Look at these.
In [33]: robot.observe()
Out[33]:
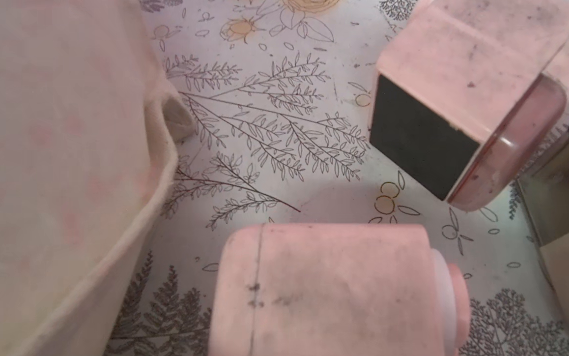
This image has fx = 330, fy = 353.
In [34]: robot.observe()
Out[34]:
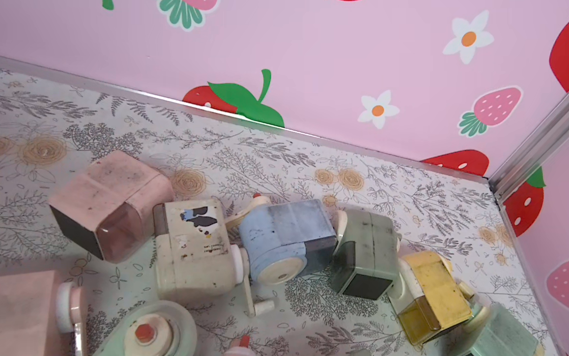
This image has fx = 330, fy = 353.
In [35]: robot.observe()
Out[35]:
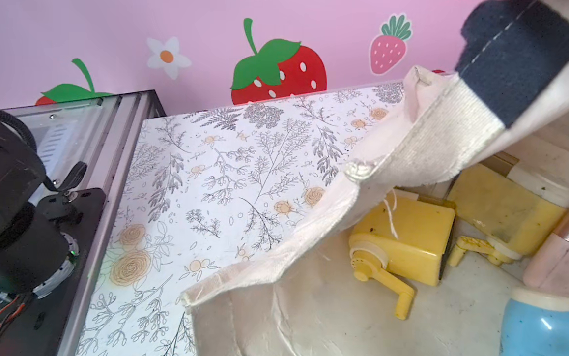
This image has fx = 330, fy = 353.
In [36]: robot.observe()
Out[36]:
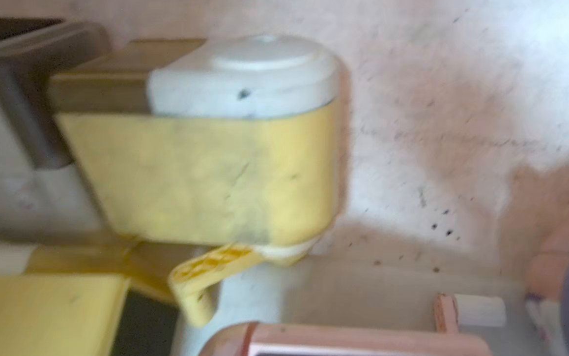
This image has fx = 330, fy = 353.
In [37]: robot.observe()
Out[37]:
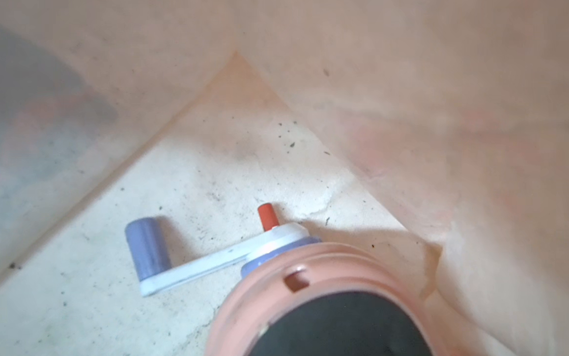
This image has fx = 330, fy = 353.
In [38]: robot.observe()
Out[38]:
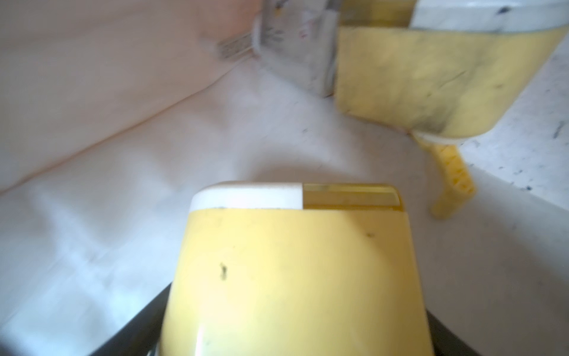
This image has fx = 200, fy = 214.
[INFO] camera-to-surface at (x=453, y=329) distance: 9.9 cm
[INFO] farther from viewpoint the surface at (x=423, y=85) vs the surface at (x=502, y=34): the surface at (x=423, y=85)
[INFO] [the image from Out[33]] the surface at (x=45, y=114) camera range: 9.6 cm
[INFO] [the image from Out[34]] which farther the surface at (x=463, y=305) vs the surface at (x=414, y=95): the surface at (x=414, y=95)
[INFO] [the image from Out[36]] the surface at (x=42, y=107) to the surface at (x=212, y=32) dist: 6.1 cm
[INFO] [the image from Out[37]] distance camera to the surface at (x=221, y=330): 9.0 cm
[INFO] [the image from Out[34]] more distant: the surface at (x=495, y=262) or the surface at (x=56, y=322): the surface at (x=495, y=262)
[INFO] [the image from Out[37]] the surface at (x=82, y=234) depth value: 15.7 cm
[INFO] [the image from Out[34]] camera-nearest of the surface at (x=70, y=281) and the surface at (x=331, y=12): the surface at (x=70, y=281)
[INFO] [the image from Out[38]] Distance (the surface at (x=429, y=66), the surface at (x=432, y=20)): 1.8 cm
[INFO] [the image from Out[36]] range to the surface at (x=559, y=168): 12.2 cm
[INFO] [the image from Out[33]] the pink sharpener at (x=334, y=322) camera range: 8.3 cm
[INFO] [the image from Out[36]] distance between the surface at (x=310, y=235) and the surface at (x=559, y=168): 10.6 cm
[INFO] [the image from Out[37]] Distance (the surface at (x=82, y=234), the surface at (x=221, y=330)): 9.7 cm
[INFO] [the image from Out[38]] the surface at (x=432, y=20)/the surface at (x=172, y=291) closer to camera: the surface at (x=172, y=291)
